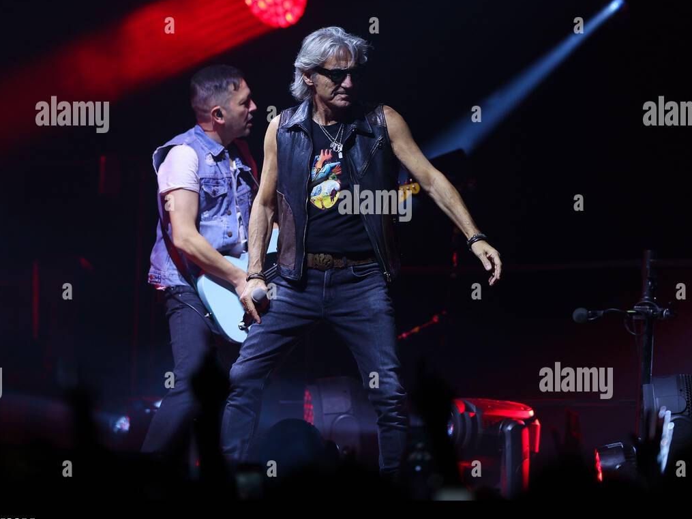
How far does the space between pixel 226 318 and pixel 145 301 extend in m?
1.66

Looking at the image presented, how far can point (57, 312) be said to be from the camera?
21.6 feet

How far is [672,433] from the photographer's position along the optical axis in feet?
13.5

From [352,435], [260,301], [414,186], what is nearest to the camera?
[260,301]

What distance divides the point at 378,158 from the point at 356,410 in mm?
1505

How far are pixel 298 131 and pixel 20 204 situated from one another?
295 cm

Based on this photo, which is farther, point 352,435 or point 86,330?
point 86,330

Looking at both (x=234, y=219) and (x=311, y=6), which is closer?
(x=234, y=219)

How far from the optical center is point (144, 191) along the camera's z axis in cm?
645

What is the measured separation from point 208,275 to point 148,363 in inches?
62.2

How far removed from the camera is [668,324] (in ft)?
25.5

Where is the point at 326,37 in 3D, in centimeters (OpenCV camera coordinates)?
(-9, -104, 450)

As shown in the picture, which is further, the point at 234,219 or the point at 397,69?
the point at 397,69

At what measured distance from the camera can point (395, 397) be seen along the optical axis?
13.6ft

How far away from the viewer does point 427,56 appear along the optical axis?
288 inches

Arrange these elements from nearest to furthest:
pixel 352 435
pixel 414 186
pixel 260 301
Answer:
pixel 260 301, pixel 352 435, pixel 414 186

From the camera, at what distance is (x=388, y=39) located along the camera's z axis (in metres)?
7.08

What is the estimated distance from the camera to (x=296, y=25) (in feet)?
22.3

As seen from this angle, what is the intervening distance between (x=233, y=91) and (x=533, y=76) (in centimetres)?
286

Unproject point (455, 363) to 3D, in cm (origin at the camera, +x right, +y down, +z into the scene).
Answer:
(85, 81, 752)

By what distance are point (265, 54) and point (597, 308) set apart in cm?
337

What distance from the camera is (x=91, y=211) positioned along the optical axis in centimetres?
669

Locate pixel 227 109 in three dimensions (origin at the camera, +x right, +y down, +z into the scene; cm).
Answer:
(-66, -84, 539)
